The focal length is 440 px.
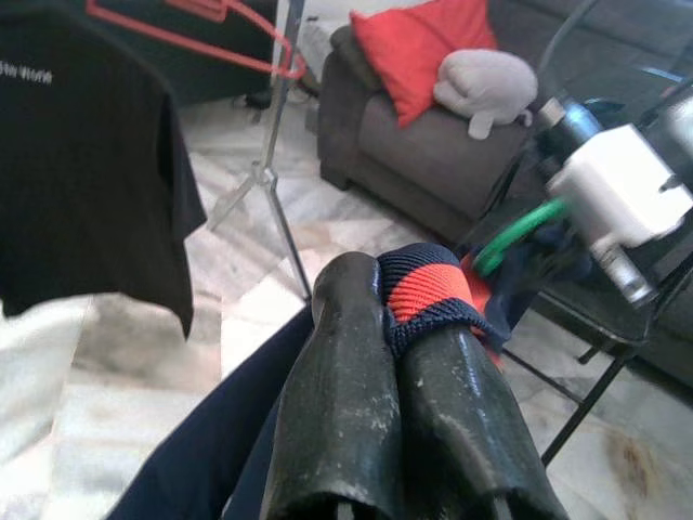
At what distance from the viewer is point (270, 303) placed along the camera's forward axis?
3.684ft

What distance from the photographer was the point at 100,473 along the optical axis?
2.499 ft

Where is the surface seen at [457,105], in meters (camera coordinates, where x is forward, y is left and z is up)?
(1.222, -0.313, 0.452)

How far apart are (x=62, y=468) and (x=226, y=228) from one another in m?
0.736

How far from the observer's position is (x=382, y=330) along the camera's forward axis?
0.066m

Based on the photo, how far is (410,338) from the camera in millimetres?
65

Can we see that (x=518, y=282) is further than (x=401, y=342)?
Yes

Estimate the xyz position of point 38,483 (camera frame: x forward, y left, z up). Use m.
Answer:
(0.731, 0.522, -0.368)

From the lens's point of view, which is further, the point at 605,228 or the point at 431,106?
the point at 431,106

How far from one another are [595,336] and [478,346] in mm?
804

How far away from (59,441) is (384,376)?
943mm

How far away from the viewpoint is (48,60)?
1.630 feet

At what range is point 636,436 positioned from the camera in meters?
1.077

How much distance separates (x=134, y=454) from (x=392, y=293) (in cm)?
89.4

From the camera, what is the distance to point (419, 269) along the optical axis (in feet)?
0.254

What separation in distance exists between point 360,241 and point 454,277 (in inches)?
52.35

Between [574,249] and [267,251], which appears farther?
[267,251]

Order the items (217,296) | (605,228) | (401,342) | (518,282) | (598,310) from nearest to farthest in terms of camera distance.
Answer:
(401,342) → (605,228) → (518,282) → (598,310) → (217,296)

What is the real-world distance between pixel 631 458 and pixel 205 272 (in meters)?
1.148

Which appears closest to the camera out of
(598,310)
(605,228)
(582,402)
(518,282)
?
(605,228)

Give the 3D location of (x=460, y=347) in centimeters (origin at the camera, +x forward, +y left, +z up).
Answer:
(6.2, -1.6, -1.2)

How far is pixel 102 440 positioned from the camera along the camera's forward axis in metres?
0.799

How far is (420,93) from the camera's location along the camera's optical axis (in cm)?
123.4
